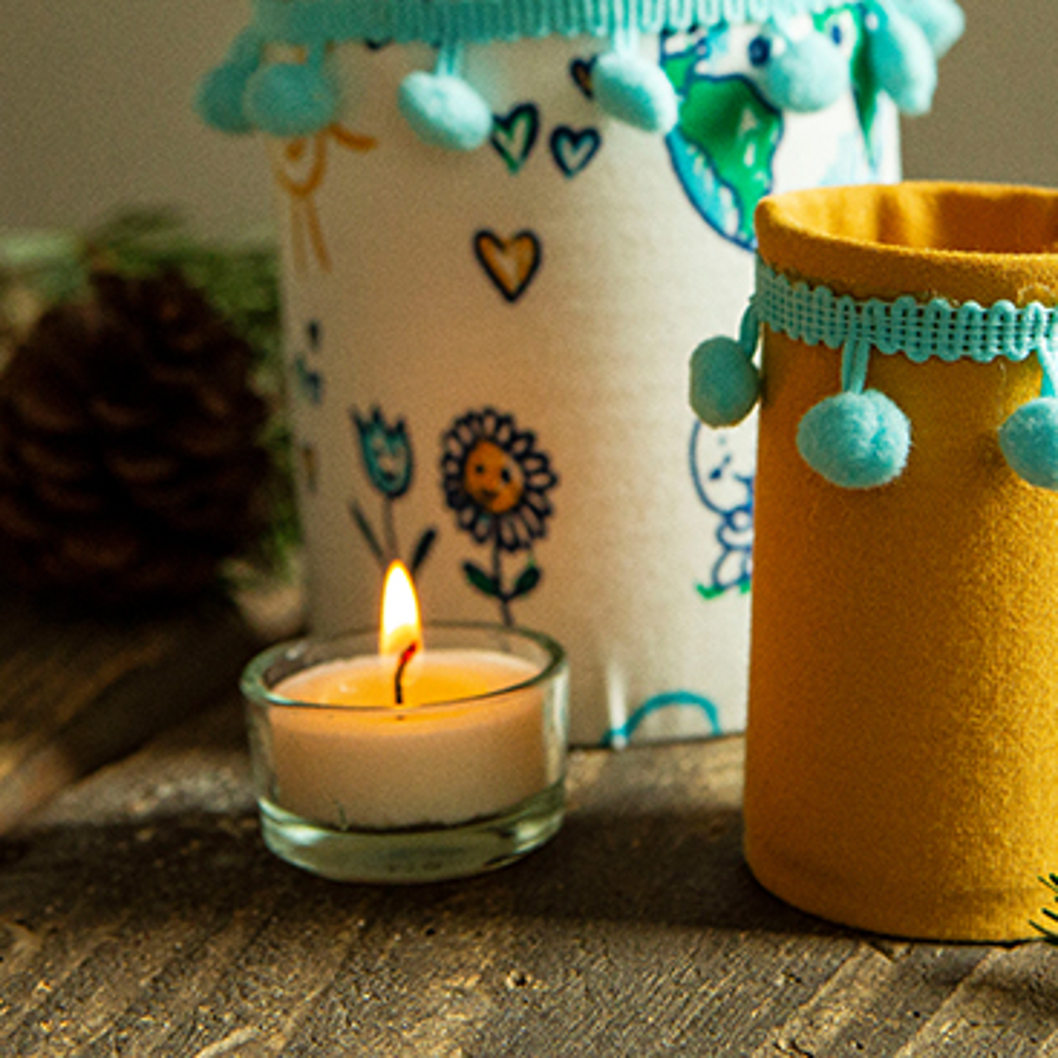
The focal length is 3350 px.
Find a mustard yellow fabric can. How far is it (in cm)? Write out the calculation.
Pixel: (964, 537)
Endpoints: (918, 935), (998, 185)
Span in pixels = √((998 - 918)² + (935 - 185)²) = 754 px
True span ≈ 11.1 cm
Depth = focal length × true span / span in pixels = 3350 × 11.1 / 754 = 49.3 cm
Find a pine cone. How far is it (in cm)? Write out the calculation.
Pixel: (122, 448)
Endpoints: (79, 601), (174, 275)
Span in pixels = √((174 - 79)² + (601 - 275)²) = 340 px
True span ≈ 6.5 cm
Depth = focal length × true span / span in pixels = 3350 × 6.5 / 340 = 64.0 cm
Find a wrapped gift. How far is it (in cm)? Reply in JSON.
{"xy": [552, 249], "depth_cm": 56.4}
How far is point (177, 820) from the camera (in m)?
0.541
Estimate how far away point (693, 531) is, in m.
0.575
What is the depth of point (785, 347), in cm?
50.5
